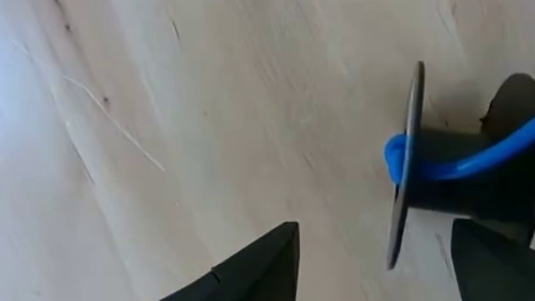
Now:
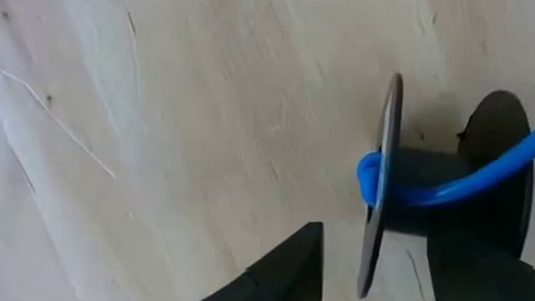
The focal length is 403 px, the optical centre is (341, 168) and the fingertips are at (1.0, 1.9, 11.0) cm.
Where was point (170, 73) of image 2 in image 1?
[210, 74]
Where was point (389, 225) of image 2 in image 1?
[414, 201]
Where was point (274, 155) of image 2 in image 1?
[306, 145]
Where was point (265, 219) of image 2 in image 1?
[299, 206]
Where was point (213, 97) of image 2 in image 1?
[249, 94]
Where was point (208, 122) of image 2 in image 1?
[245, 117]
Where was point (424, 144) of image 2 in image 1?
[448, 128]
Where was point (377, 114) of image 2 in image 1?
[403, 103]
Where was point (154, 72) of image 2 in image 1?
[196, 74]
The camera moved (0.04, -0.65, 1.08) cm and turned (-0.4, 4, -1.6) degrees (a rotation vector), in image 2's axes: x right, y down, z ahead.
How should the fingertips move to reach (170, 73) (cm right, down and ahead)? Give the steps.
Same point in image 1: (210, 74)
Lens distortion: small, but the shift is too small to rely on once the turn is undone
Depth by eye ≈ 15.6 cm
Right of the camera = (x − centre x) × depth ÷ focal length = (170 − 341) × 15.6 ÷ 403 = -6.6 cm
Down from the camera = (y − centre y) × depth ÷ focal length = (73 − 168) × 15.6 ÷ 403 = -3.7 cm
Offset = (right, down, depth) − fingertips = (-6.6, -3.7, 15.6) − (1.0, 1.9, 11.0) = (-7.6, -5.6, 4.6) cm
Between the fingers? no
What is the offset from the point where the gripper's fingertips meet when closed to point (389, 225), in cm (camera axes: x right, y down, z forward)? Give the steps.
Same point in image 1: (414, 201)
Lens distortion: small
Without the rotation = (414, 201) rotated by (0.4, -4, 1.6) degrees = (384, 199)
Parallax in y = 199 − 225 = -26 px
Pixels from centre = 199 − 168 = 31 px
Depth = (focal length × move down − pixels from centre × move ahead) ÷ parallax = (403 × (-0.65) − 31 × 1.08) ÷ (-26) = (-261.95 − 33.48) ÷ (-26) = -295.43 ÷ (-26) = 11.4 cm
Right of the camera = (x − centre x) × depth ÷ focal length = (389 − 341) × 11.4 ÷ 403 = 1.4 cm
Down from the camera = (y − centre y) × depth ÷ focal length = (225 − 168) × 11.4 ÷ 403 = 1.6 cm
Offset = (right, down, depth) − fingertips = (1.4, 1.6, 11.4) − (1.0, 1.9, 11.0) = (0.4, -0.3, 0.4) cm
Between the fingers? maybe
